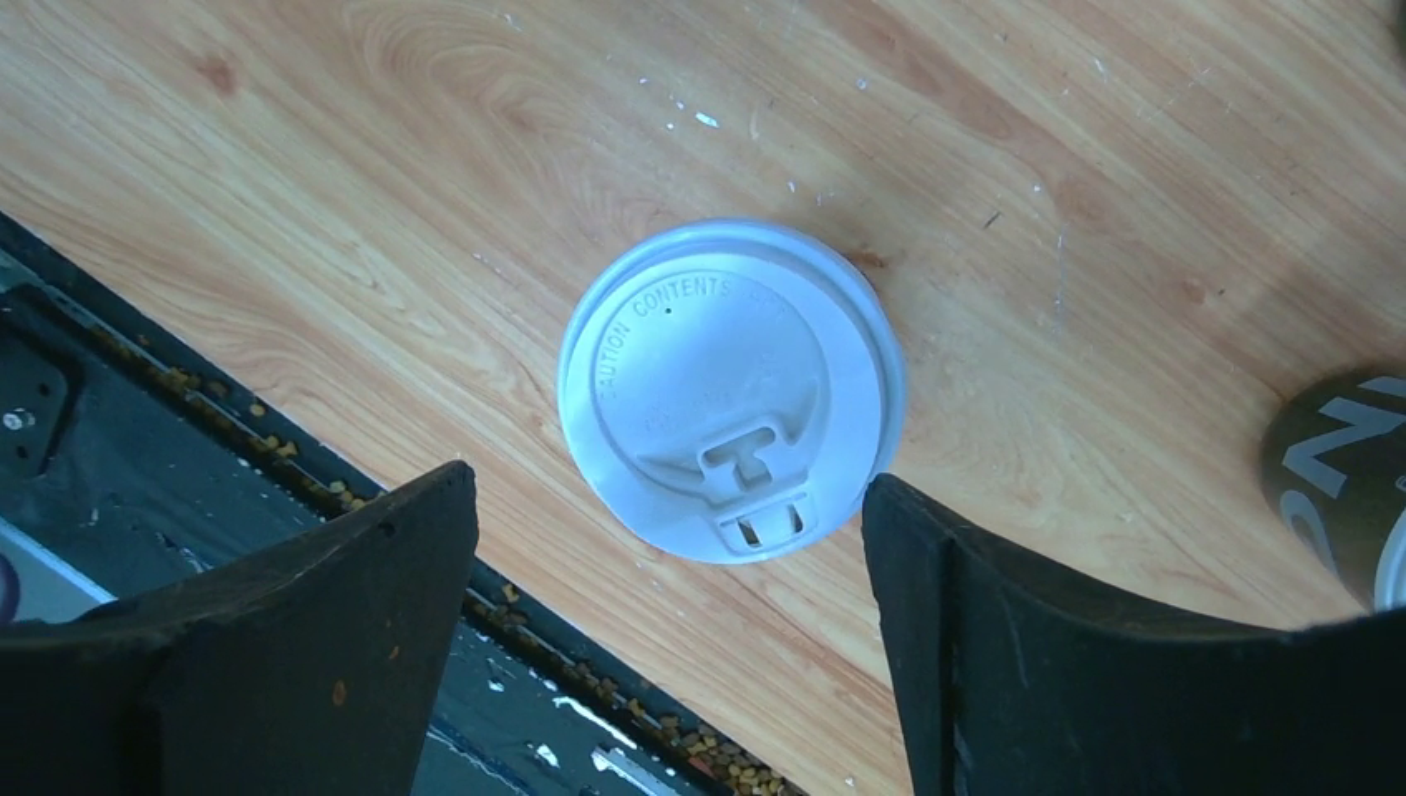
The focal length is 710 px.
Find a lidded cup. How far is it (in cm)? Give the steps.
Pixel: (733, 390)
Edge pixels: (658, 234), (804, 546)
Size in pixels = √((804 − 658)² + (546 − 234)²) = 344 px
Actual size ≈ 8.4 cm
Distance = focal length × actual size / size in pixels = 710 × 8.4 / 344 = 17.3 cm
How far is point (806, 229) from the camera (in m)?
0.257
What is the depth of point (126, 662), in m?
0.059
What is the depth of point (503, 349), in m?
0.292
